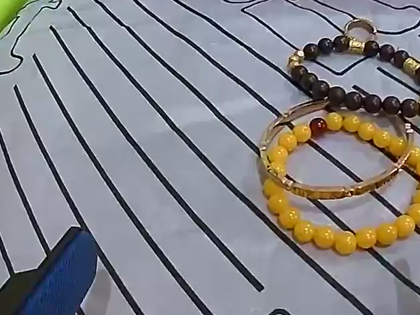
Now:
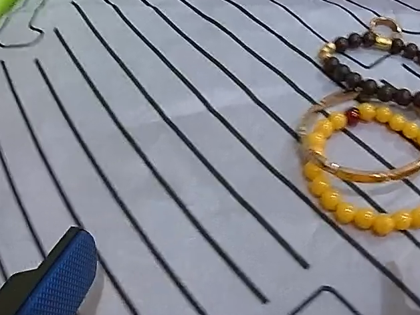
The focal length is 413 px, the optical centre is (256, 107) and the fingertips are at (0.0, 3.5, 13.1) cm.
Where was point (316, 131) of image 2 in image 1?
[279, 145]
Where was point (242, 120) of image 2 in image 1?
[205, 137]
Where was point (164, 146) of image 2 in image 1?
[128, 167]
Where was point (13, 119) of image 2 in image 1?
out of view
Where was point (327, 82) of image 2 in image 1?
[295, 92]
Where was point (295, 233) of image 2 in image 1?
[252, 253]
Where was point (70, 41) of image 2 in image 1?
[47, 66]
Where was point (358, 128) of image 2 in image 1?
[325, 139]
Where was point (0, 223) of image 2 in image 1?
out of view
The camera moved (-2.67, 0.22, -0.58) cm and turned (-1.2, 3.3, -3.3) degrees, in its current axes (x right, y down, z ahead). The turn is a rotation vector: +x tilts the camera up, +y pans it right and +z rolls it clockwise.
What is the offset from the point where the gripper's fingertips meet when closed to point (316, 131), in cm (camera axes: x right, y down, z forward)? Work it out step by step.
Match in image 1: (279, 145)
Lens distortion: small
Corrected for the turn = (279, 145) rotated by (1.2, -3.3, 3.3) degrees = (253, 137)
Shift in x = 253 - 316 = -63 px
Pixels from centre = 253 - 256 = -3 px
Depth = (focal length * move right - pixels from centre * move ahead) / shift = (413 * (-2.67) - (-3) * (-0.58)) / (-63) = (-1102.71 - 1.74) / (-63) = -1104.45 / (-63) = 17.5 cm
Right of the camera = (x - centre x) * depth / focal length = (316 - 256) * 17.5 / 413 = 2.5 cm
Down from the camera = (y - centre y) * depth / focal length = (131 - 107) * 17.5 / 413 = 1.0 cm
From the fingertips = (right, down, depth) - fingertips = (2.5, 1.0, 17.5) - (0.0, 3.5, 13.1) = (2.5, -2.5, 4.4) cm
Between the fingers? no
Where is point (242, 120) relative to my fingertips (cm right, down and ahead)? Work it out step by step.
Match in image 1: (205, 137)
Lens distortion: small
Corrected for the turn = (205, 137) rotated by (1.2, -3.3, 3.3) degrees = (179, 125)
Shift in x = 179 - 242 = -63 px
Pixels from centre = 179 - 256 = -77 px
Depth = (focal length * move right - pixels from centre * move ahead) / shift = (413 * (-2.67) - (-77) * (-0.58)) / (-63) = (-1102.71 - 44.66) / (-63) = -1147.37 / (-63) = 18.2 cm
Right of the camera = (x - centre x) * depth / focal length = (242 - 256) * 18.2 / 413 = -0.6 cm
Down from the camera = (y - centre y) * depth / focal length = (120 - 107) * 18.2 / 413 = 0.6 cm
From the fingertips = (right, down, depth) - fingertips = (-0.6, 0.6, 18.2) - (0.0, 3.5, 13.1) = (-0.6, -2.9, 5.1) cm
Between the fingers? no
